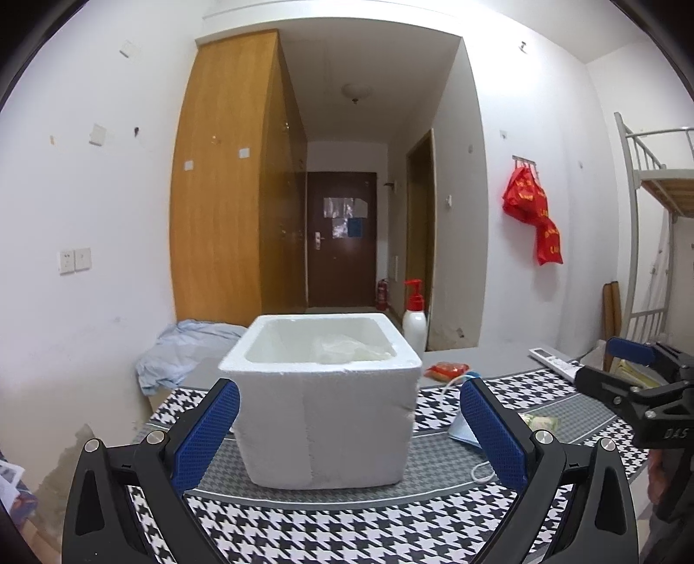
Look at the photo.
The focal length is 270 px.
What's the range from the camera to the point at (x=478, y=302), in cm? It's roughly 146.6 cm from the lens.
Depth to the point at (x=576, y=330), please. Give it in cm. The depth is 151.0 cm.
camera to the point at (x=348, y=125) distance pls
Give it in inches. I'd estimate 115.7 in.
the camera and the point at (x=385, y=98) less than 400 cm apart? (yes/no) Yes
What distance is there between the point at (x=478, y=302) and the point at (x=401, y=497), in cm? It's about 143.9 cm.
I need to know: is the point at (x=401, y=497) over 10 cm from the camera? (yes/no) Yes
